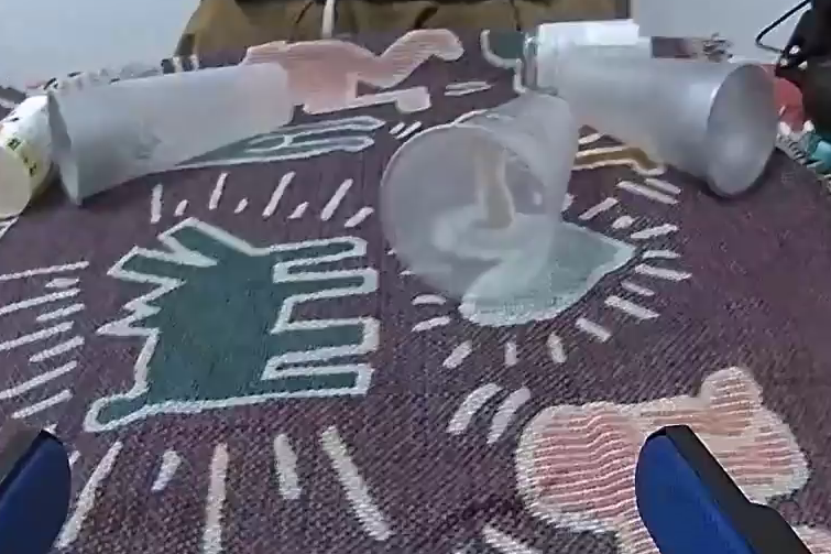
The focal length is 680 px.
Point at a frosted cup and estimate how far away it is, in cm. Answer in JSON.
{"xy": [471, 204], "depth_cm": 32.1}
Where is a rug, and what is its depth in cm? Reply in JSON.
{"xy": [354, 547], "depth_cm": 21.4}
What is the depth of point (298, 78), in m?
0.613
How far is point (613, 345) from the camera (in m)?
0.282
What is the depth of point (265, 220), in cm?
41.9
